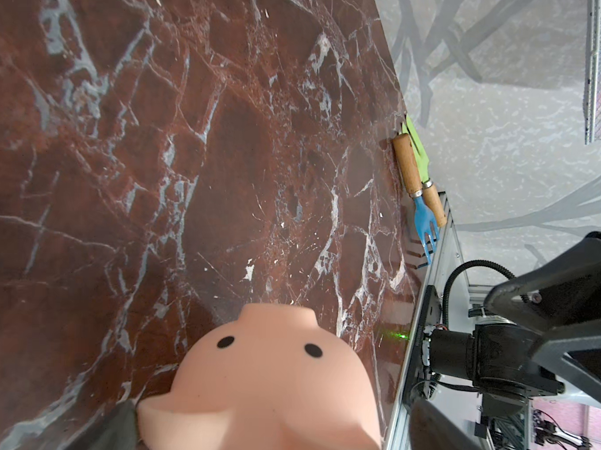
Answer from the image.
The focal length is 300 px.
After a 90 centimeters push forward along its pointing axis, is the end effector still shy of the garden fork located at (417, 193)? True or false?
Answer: False.
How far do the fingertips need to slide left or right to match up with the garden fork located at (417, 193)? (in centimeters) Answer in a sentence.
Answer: Relative to the jaws, the side-to-side position of the garden fork located at (417, 193) is 22 centimeters to the right.
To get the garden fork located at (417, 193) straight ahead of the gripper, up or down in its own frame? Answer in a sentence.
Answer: In the gripper's own frame, pointing straight at the garden fork located at (417, 193) requires the gripper to move down.
